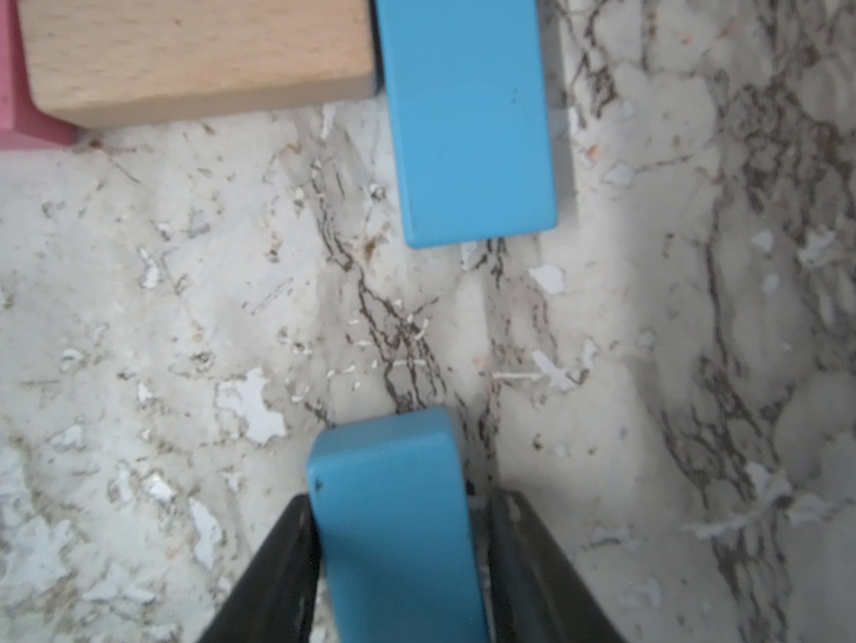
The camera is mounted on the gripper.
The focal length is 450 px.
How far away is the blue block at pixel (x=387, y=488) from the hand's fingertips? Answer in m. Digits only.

0.017

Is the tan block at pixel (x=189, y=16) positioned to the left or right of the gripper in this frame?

left

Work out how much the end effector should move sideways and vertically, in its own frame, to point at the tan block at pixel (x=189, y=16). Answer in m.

left: 0.037, up: 0.089

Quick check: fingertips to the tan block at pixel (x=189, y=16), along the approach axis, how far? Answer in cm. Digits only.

2.6

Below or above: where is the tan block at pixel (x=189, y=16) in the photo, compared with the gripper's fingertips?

above

